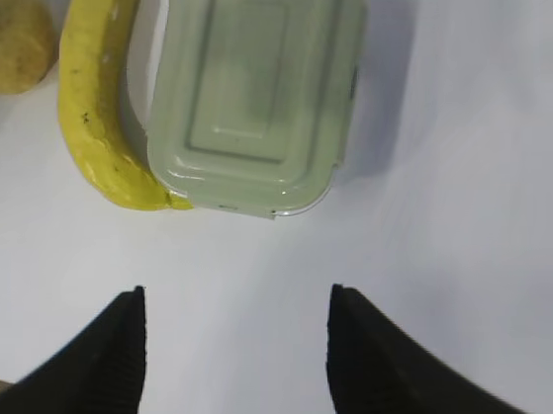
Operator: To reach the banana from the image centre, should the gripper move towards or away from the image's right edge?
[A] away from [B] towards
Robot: A
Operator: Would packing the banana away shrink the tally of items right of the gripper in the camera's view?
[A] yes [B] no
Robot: B
